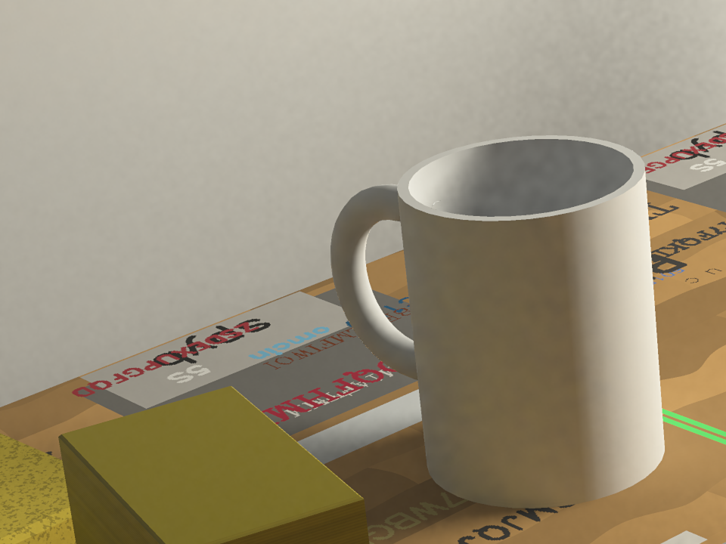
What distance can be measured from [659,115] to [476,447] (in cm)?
54.9

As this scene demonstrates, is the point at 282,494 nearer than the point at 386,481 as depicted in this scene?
Yes

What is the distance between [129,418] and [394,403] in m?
0.171

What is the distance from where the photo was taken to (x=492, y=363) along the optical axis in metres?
0.655

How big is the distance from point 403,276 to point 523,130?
31.8 centimetres

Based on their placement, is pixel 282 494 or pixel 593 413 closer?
pixel 282 494

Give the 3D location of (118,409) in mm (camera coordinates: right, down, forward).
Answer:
(-73, 41, 757)

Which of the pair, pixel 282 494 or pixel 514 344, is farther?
pixel 514 344

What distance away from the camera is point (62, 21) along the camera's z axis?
97.4 centimetres

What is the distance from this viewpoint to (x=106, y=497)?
55.2cm

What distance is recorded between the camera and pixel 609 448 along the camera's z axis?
2.185 ft

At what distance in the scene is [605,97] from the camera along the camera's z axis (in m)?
1.167

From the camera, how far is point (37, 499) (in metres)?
0.639

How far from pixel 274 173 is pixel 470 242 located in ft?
1.368

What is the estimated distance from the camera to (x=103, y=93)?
3.257ft

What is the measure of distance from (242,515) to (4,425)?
0.793 ft

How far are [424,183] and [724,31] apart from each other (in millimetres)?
551

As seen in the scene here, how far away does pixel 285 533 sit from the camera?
0.525m

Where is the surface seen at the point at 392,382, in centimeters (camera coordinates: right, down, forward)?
(0.9, 3.3, 75.4)

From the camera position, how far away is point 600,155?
68.7cm

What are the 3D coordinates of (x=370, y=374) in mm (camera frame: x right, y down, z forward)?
(2, 31, 762)
